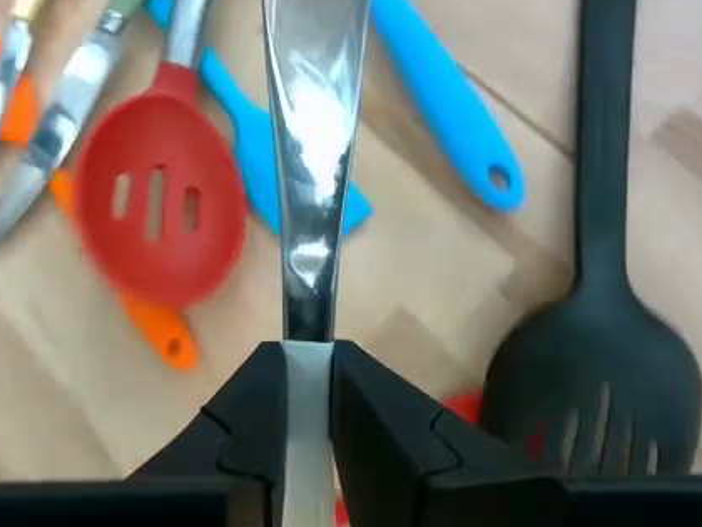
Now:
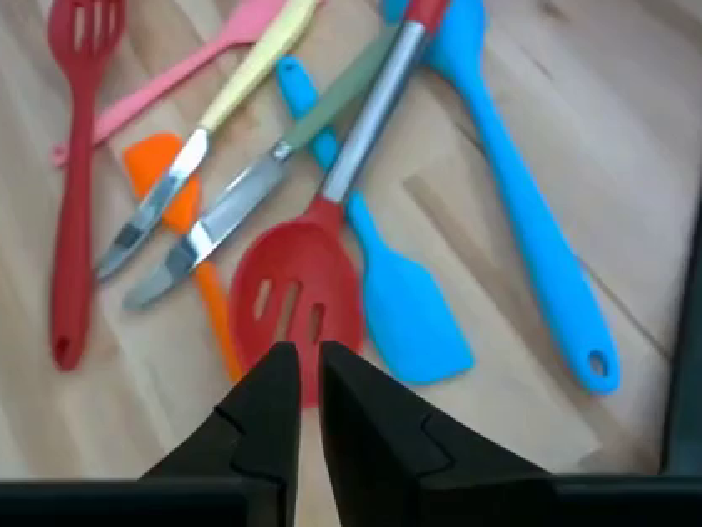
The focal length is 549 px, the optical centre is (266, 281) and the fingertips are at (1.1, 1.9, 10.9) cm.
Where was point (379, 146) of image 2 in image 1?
out of view
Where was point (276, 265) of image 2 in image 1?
[130, 153]
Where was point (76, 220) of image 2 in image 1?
out of view
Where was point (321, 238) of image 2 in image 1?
[177, 111]
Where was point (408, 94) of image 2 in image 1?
out of view
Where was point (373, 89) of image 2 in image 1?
out of view
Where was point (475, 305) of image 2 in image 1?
[363, 148]
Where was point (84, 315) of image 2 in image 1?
out of view
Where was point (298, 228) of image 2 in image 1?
[146, 105]
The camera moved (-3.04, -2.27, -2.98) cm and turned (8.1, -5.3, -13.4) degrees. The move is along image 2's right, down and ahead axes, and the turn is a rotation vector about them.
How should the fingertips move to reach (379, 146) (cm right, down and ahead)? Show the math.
Match in image 1: out of view, so can't triangulate
Estimated depth ≈ 30.6 cm
Right of the camera = (x - centre x) * depth / focal length = (379 - 266) * 30.6 / 549 = 6.3 cm
Down from the camera = (y - centre y) * depth / focal length = (146 - 281) * 30.6 / 549 = -7.5 cm
From the fingertips = (right, down, depth) - fingertips = (6.3, -7.5, 30.6) - (1.1, 1.9, 10.9) = (5.2, -9.4, 19.7) cm
Would closing now pinch that exact spot? no
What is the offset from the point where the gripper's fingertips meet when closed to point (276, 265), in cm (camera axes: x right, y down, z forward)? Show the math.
Match in image 1: (130, 153)
Lens distortion: small
With the camera's turn undone = (130, 153) rotated by (-8.1, 5.3, 13.4) degrees = (208, 213)
Parallax in x = 208 - 276 = -68 px
Pixels from centre = 208 - 266 = -58 px
Depth = (focal length * move right - pixels from centre * move ahead) / parallax = (549 * (-3.04) - (-58) * (-2.98)) / (-68) = (-1668.96 - 172.84) / (-68) = -1841.8 / (-68) = 27.1 cm
Right of the camera = (x - centre x) * depth / focal length = (276 - 266) * 27.1 / 549 = 0.5 cm
Down from the camera = (y - centre y) * depth / focal length = (265 - 281) * 27.1 / 549 = -0.8 cm
From the fingertips = (right, down, depth) - fingertips = (0.5, -0.8, 27.1) - (1.1, 1.9, 10.9) = (-0.6, -2.7, 16.2) cm
Would closing now pinch that exact spot? no
